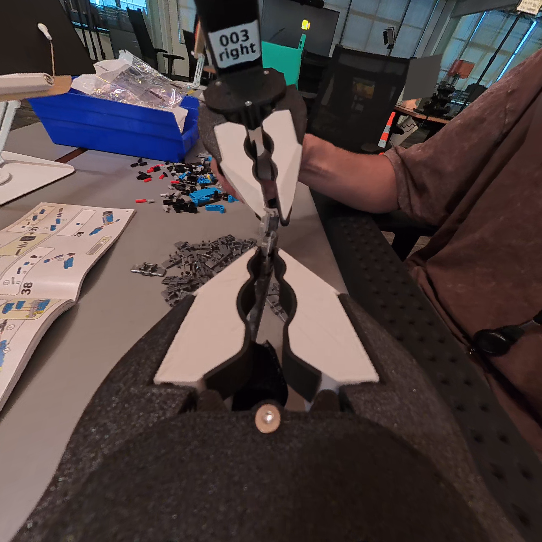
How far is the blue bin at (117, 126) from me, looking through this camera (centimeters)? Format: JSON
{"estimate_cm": 46.6}

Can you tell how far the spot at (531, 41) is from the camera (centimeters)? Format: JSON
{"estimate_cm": 418.8}

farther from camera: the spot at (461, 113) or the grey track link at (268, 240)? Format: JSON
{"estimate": "spot at (461, 113)"}

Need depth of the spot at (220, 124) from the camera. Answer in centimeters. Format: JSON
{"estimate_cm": 18.9}

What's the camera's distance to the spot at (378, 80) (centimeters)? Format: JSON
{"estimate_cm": 118.9}

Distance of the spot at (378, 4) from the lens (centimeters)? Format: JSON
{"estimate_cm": 474.6}

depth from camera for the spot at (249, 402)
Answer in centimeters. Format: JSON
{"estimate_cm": 12.2}

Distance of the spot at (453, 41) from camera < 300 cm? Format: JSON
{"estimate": false}

